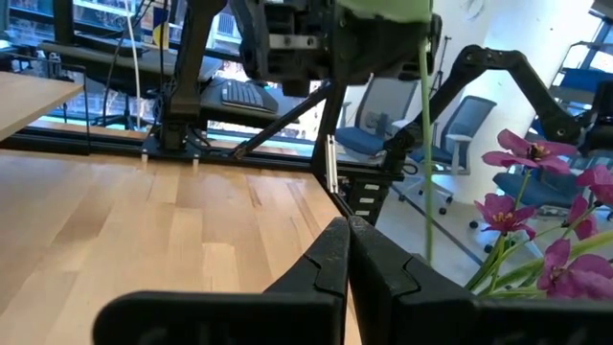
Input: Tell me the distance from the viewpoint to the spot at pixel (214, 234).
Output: roughly 0.500 metres
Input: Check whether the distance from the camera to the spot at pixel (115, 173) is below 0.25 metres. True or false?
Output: false
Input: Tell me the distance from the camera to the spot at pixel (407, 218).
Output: roughly 2.629 metres
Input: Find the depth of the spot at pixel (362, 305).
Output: roughly 0.084 metres
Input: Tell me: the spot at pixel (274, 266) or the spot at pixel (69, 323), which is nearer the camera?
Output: the spot at pixel (69, 323)
